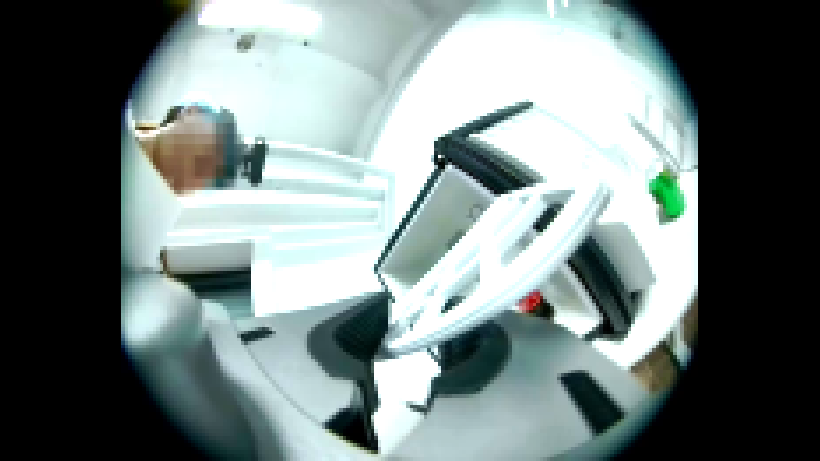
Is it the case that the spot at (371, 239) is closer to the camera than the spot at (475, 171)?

No

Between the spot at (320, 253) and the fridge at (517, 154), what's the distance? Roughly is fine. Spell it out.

One hundred four centimetres

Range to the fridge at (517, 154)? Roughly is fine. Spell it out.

Sixteen centimetres

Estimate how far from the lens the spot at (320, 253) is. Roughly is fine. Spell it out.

Eighty centimetres

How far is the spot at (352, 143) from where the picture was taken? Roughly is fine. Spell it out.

One hundred seventy-nine centimetres

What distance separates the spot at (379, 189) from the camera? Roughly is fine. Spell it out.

One hundred twenty centimetres

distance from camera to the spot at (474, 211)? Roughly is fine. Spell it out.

Forty-one centimetres

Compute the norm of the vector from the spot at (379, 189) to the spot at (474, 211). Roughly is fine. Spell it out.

Ninety-eight centimetres

